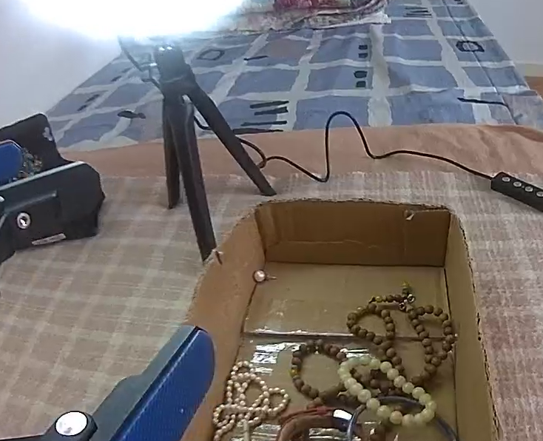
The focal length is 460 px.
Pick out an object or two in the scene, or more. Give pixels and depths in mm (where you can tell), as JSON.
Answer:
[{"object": "pearl necklace", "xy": [240, 411]}, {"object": "small pearl earring", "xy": [262, 276], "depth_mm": 375}, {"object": "pale yellow bead bracelet", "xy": [384, 389]}, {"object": "open cardboard box", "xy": [354, 229], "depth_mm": 360}]

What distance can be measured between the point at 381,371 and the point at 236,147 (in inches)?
10.11

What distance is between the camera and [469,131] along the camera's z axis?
1.735 feet

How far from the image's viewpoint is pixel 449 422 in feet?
0.82

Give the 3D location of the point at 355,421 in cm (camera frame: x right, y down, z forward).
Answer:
(4.2, 11.5, 24.1)

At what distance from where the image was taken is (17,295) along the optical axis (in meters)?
0.43

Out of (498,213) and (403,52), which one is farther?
(403,52)

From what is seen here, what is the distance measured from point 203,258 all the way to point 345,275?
13.2 centimetres

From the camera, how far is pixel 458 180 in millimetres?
451

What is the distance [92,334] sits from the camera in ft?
1.23

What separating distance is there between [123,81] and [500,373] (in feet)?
3.15

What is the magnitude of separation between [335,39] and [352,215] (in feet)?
2.45

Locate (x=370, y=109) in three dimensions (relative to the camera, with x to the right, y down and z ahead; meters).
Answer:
(0.143, -0.166, 0.653)

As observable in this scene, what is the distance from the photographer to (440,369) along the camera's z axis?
281mm

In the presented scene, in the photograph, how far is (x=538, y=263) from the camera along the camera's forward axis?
1.111ft

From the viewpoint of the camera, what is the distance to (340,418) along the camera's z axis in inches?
9.68

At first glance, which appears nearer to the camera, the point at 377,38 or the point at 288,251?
the point at 288,251

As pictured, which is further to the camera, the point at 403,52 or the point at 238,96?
the point at 403,52
